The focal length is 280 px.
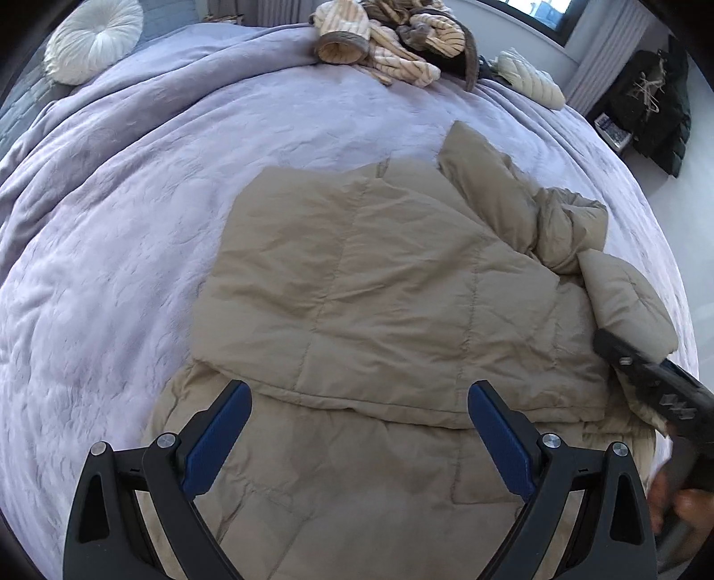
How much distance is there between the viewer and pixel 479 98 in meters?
0.448

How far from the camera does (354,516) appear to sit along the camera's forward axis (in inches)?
4.92

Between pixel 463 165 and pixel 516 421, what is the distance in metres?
0.222

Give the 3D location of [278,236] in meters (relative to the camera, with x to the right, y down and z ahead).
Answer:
(-0.053, -0.045, 0.174)

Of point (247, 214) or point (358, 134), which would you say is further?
point (358, 134)

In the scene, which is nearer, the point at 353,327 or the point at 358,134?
the point at 353,327

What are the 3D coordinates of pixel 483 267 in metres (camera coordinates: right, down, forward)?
(0.090, -0.027, 0.183)

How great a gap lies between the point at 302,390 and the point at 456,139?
257mm

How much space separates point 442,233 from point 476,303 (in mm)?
54

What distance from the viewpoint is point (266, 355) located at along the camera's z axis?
153mm

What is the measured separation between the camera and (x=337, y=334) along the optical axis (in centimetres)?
16.4

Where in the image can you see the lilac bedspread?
(111, 222)

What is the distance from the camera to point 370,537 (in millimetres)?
118

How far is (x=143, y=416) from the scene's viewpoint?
14.6cm

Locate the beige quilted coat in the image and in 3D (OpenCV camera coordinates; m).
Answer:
[379,285], at (0.014, -0.011, 0.174)

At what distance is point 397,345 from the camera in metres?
0.163

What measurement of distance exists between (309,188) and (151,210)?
19.5cm

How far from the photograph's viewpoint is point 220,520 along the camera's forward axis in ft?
0.354
